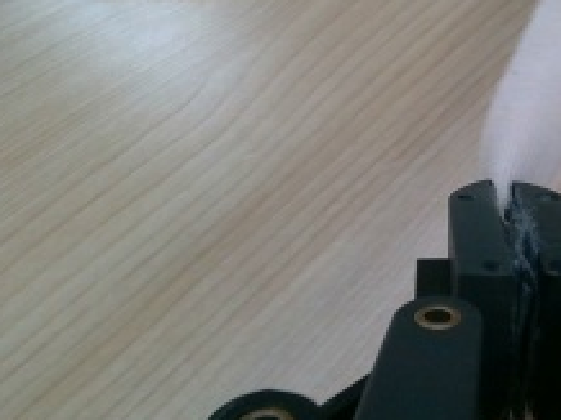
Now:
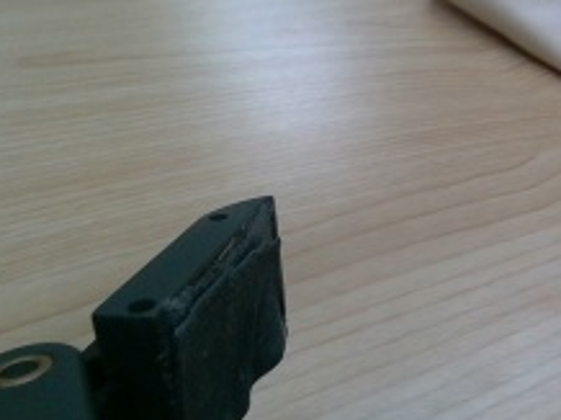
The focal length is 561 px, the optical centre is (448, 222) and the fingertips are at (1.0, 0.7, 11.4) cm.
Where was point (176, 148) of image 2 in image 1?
out of view
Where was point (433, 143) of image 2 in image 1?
[97, 114]
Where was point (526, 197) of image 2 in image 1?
[199, 132]
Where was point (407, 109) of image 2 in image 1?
[64, 88]
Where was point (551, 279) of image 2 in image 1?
[232, 210]
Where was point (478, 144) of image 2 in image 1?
[145, 95]
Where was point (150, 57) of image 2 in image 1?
out of view
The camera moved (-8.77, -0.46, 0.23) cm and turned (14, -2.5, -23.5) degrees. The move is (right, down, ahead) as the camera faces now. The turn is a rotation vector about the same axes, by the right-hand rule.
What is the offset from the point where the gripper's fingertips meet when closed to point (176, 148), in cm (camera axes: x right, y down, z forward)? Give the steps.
Match in image 1: out of view, so can't triangulate
Estimated depth ≈ 17.0 cm
Right of the camera = (x - centre x) * depth / focal length = (176 - 448) * 17.0 / 561 = -8.2 cm
Down from the camera = (y - centre y) * depth / focal length = (148 - 222) * 17.0 / 561 = -2.2 cm
Offset = (right, down, depth) - fingertips = (-8.2, -2.2, 17.0) - (1.0, 0.7, 11.4) = (-9.2, -2.9, 5.6) cm
Between the fingers? no
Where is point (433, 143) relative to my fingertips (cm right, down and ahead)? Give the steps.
Match in image 1: (97, 114)
Lens distortion: small
Without the rotation = (97, 114) rotated by (-14, 2.5, 23.5) degrees = (184, 133)
Shift in x = 184 - 433 = -249 px
Pixels from centre = 184 - 448 = -264 px
Depth = (focal length * move right - pixels from centre * move ahead) / shift = (561 * (-8.77) - (-264) * 0.23) / (-249) = (-4919.97 - (-60.72)) / (-249) = -4859.25 / (-249) = 19.5 cm
Right of the camera = (x - centre x) * depth / focal length = (433 - 448) * 19.5 / 561 = -0.5 cm
Down from the camera = (y - centre y) * depth / focal length = (143 - 222) * 19.5 / 561 = -2.7 cm
Offset = (right, down, depth) - fingertips = (-0.5, -2.7, 19.5) - (1.0, 0.7, 11.4) = (-1.5, -3.4, 8.1) cm
Between the fingers? no
